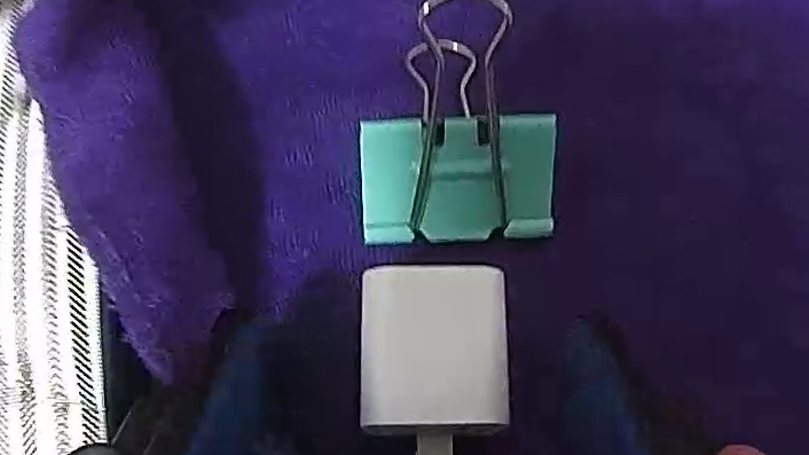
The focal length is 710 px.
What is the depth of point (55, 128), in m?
0.13
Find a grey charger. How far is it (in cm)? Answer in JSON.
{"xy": [434, 366], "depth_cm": 11.4}
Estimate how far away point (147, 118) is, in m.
0.13
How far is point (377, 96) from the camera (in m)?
0.17
